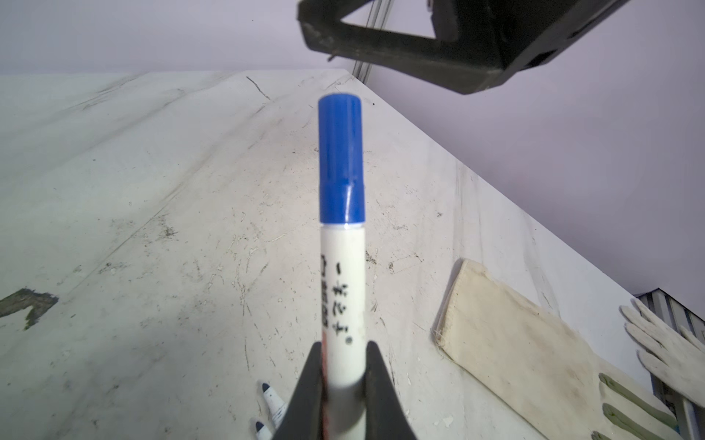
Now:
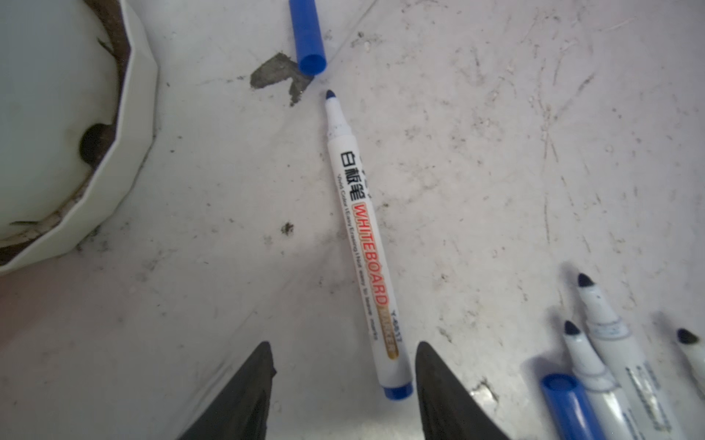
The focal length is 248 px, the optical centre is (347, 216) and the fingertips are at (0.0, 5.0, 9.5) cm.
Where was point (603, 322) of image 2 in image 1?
[274, 411]
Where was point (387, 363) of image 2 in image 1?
out of view
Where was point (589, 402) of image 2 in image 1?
out of view
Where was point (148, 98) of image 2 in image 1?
out of view
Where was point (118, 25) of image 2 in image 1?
out of view
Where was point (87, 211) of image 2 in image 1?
out of view
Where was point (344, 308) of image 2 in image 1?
out of view
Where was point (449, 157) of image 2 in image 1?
[175, 332]
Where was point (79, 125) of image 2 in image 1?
out of view
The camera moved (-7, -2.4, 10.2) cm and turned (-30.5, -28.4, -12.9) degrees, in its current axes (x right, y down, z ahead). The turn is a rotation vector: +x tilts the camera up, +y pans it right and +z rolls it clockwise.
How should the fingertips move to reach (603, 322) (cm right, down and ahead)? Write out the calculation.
Same point in image 1: (274, 411)
Lens distortion: small
With the camera's turn undone = (274, 411) rotated by (30.5, 28.4, 12.9) degrees = (384, 242)
Shift in x = 384 - 603 = -219 px
Pixels from centre = 384 - 347 = 37 px
Depth = (focal length * move right - pixels from centre * move ahead) / shift = (248 * (-7) - 37 * 10.2) / (-219) = (-1736 - 377.4) / (-219) = -2113.4 / (-219) = 9.7 cm
Right of the camera: about 10.1 cm
Down from the camera: about 3.9 cm
From the fingertips = (right, down, depth) - fingertips = (10.1, 3.9, 9.7) - (0.0, 5.0, 9.5) = (10.1, -1.1, 0.2) cm
Between the fingers? no
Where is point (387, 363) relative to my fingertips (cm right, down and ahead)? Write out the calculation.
Same point in image 1: out of view, so can't triangulate
Estimated depth: about 9.9 cm
Right of the camera: about 1.6 cm
Down from the camera: about 5.5 cm
From the fingertips = (right, down, depth) - fingertips = (1.6, 5.5, 9.9) - (0.0, 5.0, 9.5) = (1.6, 0.5, 0.4) cm
Between the fingers? yes
